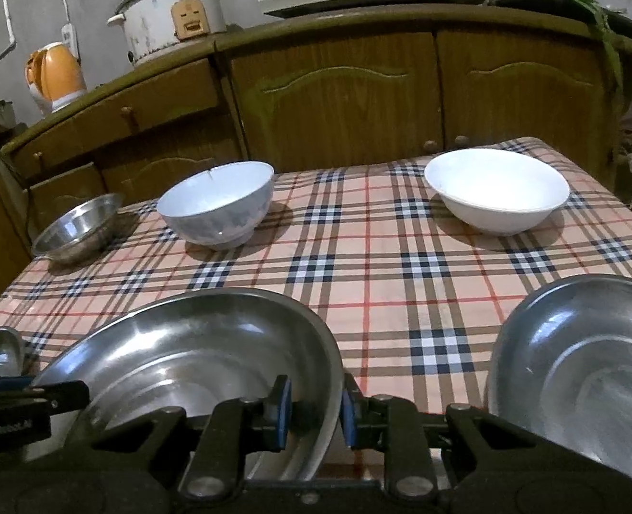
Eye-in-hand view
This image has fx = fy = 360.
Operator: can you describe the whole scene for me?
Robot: a table covered with a pink, brown and blue plaid cloth holds shiny metal bowls and a couple of whitish ones. a black gripper shows along the bottom edge. behind the table are brown wooden cabinets, with an orange and white kettle on the counter at the left.
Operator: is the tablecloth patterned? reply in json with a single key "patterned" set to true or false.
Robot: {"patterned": true}
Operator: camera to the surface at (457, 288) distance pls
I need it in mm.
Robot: Looks like 273 millimetres.
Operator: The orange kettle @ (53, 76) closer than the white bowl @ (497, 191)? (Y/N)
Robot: N
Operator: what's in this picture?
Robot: a robot gripper reaches over a table with a plaid cloth, where several metal and white bowls are set out in front of wooden cabinets.
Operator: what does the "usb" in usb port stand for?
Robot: universal serial bus
